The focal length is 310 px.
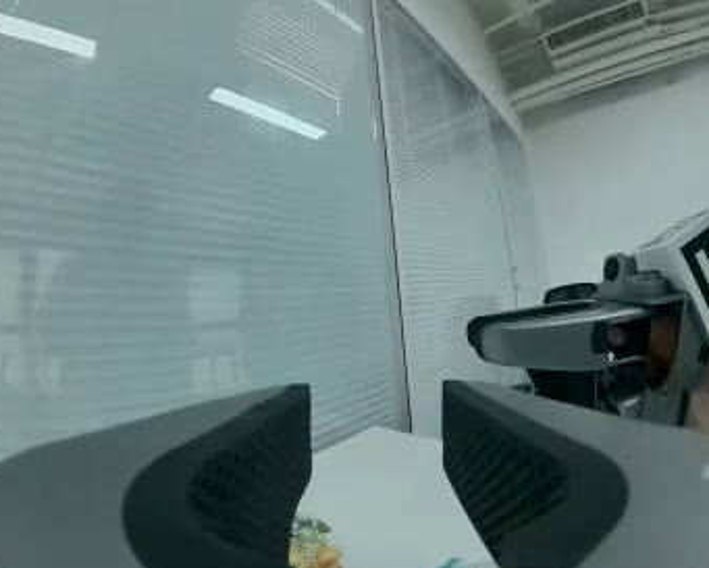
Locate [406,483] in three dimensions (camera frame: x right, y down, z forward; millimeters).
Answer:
(75, 315, 459)

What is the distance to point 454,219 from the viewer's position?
1124mm

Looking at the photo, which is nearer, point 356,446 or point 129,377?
point 129,377

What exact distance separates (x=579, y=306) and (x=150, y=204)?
55.0cm

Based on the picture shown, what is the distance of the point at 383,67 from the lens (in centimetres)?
88.1

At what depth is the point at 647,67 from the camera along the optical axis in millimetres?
1473

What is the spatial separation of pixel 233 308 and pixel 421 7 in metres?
1.65

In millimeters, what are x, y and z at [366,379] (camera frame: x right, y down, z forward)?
(27, 228, 744)

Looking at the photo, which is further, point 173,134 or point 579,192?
point 579,192

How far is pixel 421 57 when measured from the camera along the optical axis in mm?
1117

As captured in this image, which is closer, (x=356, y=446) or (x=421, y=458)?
(x=421, y=458)

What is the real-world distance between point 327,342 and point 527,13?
2.80m

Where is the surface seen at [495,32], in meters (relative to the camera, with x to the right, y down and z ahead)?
(1.209, -2.159, 2.000)

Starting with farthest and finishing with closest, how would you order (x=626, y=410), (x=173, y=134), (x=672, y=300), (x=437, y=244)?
(x=437, y=244), (x=173, y=134), (x=626, y=410), (x=672, y=300)

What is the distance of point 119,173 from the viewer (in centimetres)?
39.7

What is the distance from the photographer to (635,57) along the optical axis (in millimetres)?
1418

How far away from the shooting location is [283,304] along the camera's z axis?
606 mm

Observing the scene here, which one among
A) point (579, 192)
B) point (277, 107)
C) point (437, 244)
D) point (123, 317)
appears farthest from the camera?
point (579, 192)

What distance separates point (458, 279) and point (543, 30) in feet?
8.60

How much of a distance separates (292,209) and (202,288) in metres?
0.24

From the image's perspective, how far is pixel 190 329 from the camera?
1.567 ft

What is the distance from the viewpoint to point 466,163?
1292 millimetres

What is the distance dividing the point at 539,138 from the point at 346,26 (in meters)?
2.41
